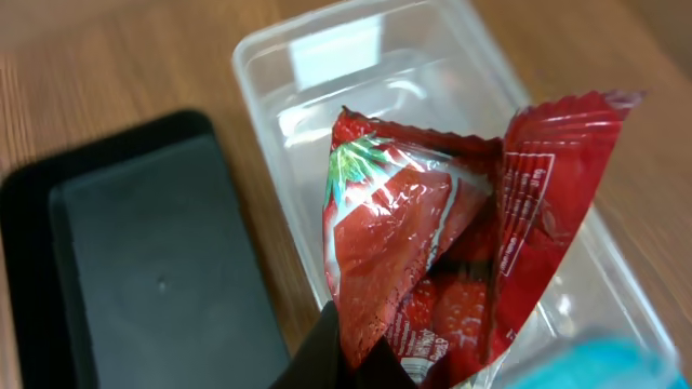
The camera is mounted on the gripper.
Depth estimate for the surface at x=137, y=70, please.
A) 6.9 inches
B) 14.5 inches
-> B) 14.5 inches
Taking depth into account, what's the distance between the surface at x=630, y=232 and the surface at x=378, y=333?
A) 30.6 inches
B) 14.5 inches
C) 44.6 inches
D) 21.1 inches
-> B) 14.5 inches
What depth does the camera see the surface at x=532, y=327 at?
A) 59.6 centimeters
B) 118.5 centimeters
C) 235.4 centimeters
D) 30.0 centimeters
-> D) 30.0 centimeters
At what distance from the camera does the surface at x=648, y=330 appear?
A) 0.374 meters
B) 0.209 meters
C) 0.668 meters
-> B) 0.209 meters
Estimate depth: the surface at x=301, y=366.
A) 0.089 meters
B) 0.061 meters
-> B) 0.061 meters
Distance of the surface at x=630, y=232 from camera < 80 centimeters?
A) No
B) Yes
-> B) Yes
